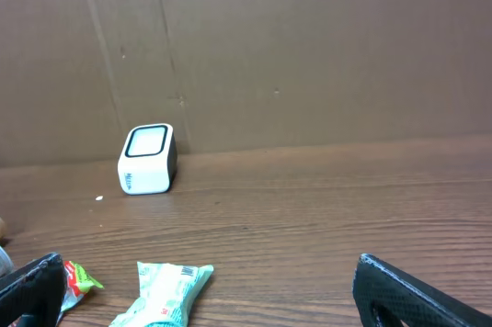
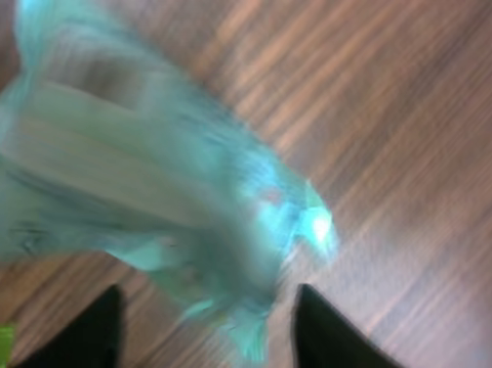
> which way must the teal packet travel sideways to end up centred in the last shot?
right
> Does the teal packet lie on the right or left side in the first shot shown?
left
